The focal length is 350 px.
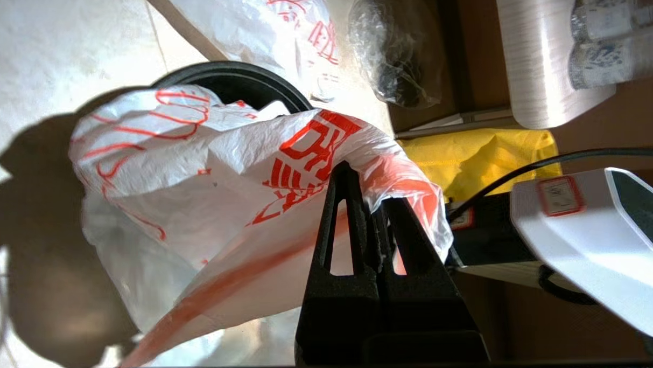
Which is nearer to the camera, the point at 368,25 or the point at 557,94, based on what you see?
the point at 557,94

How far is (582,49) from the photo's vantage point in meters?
0.584

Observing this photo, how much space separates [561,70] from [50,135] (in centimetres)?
78.5

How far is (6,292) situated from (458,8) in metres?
1.143

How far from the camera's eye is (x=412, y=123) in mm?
950

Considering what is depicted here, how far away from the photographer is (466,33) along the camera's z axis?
1.001 meters

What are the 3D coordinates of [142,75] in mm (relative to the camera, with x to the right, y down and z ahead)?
(-286, -170, 548)

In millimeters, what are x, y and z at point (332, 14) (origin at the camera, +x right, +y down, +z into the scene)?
(13, -387, 805)

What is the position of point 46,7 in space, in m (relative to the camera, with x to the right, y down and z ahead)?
(-0.375, -0.235, 0.471)

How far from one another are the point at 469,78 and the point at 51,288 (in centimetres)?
108.7

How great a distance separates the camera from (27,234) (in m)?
0.471

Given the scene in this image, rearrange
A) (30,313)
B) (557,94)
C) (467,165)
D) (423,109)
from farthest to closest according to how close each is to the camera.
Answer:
(423,109)
(467,165)
(557,94)
(30,313)

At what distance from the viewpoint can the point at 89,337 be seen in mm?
507

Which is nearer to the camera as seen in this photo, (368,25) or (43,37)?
(43,37)

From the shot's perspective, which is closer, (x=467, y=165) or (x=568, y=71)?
(x=568, y=71)

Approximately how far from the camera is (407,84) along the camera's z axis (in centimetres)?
91.8

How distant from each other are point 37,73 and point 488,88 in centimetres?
103.1

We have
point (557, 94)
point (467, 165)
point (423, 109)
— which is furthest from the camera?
point (423, 109)

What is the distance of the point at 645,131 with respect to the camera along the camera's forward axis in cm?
76.1

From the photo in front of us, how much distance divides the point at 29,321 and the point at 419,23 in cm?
99.1

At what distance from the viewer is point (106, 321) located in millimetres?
519

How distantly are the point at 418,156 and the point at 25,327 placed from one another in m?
0.750

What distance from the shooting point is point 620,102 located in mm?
773
